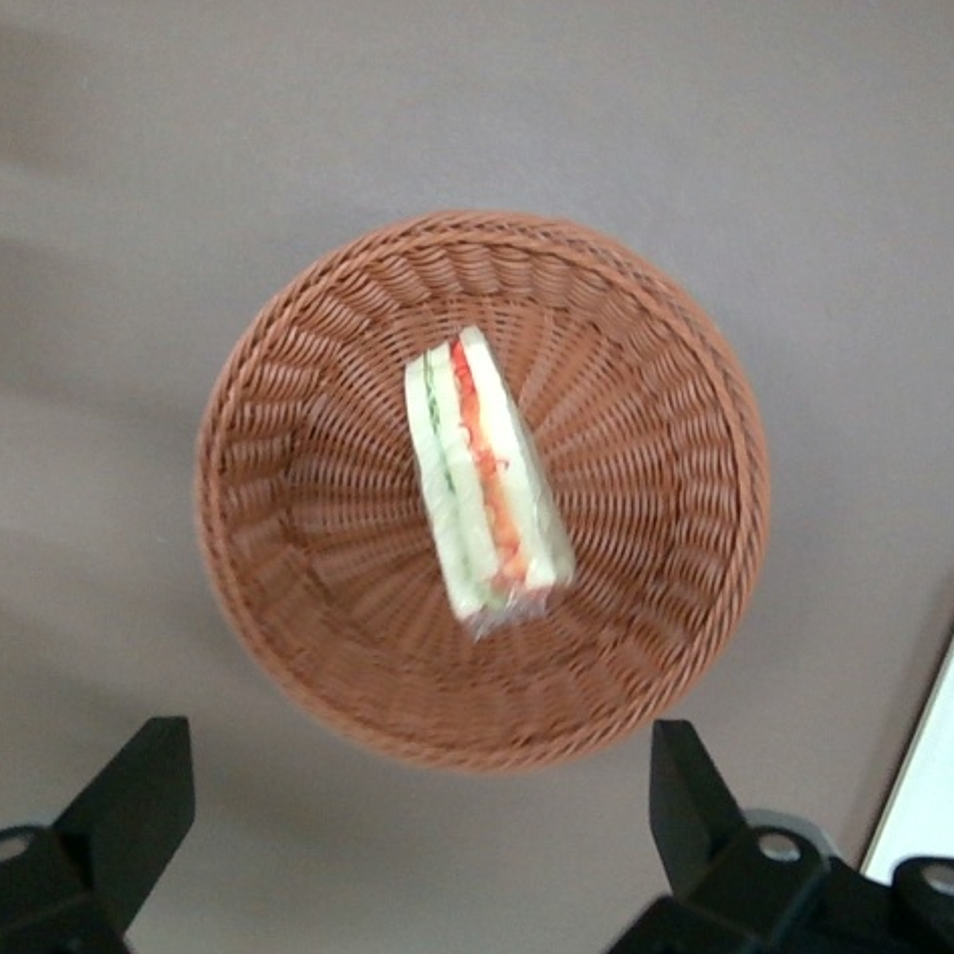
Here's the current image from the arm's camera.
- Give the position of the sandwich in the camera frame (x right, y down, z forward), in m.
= [0.000, 0.002, 0.348]
